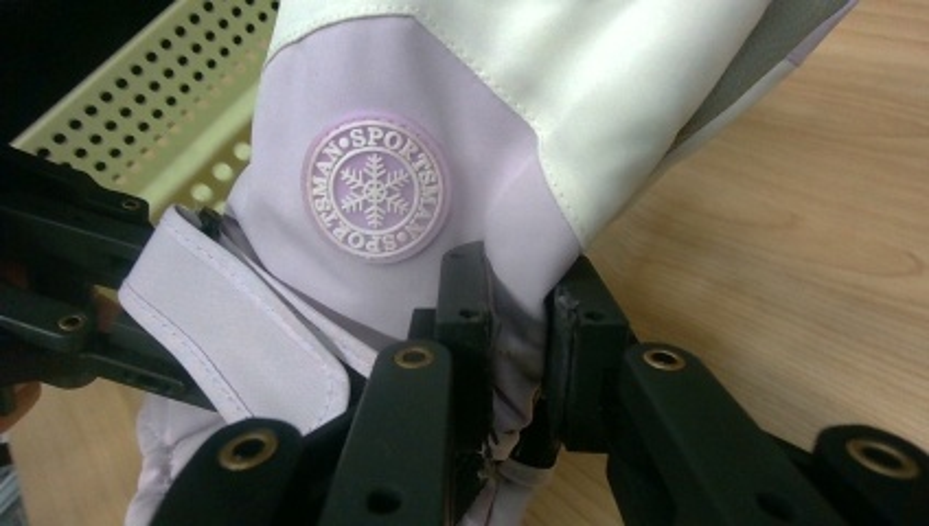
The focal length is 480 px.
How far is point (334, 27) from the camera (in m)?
0.085
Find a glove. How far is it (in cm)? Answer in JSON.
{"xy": [469, 121], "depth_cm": 8.9}
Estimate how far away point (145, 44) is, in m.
0.355
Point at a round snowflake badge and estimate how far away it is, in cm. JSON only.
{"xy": [375, 178], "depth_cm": 9.0}
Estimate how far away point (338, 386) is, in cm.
8.4
